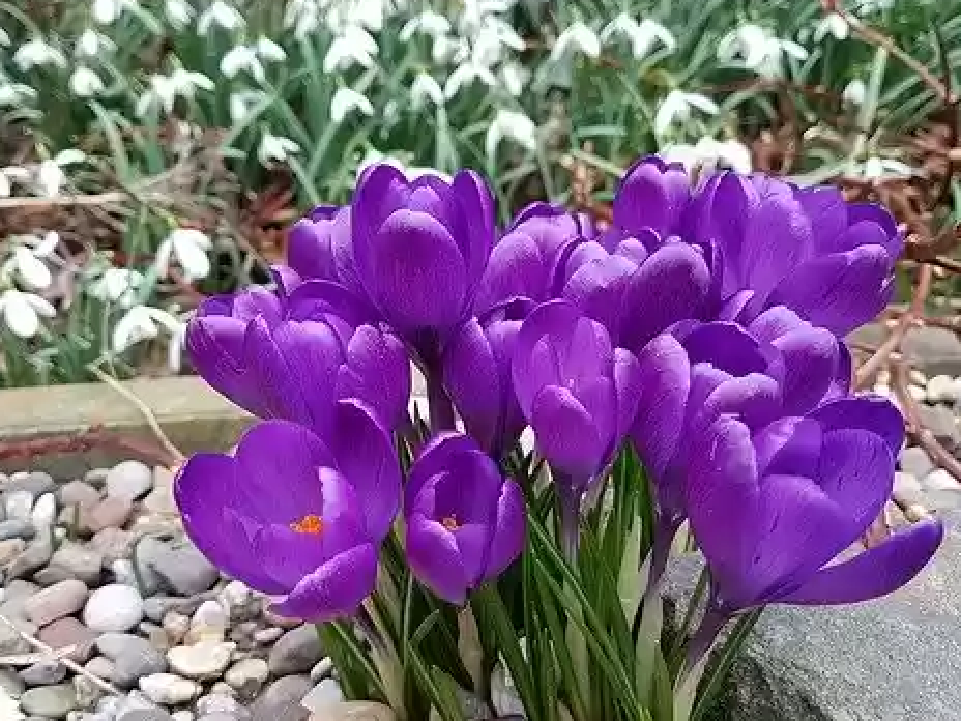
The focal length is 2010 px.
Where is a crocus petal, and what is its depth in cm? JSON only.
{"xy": [870, 568], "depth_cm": 39.6}
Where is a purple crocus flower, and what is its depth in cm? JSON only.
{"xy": [800, 508], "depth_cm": 38.5}
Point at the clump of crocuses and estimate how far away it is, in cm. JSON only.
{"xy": [556, 438], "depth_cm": 40.2}
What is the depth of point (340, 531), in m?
0.398
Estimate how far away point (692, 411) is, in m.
0.400
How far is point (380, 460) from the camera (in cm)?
40.7
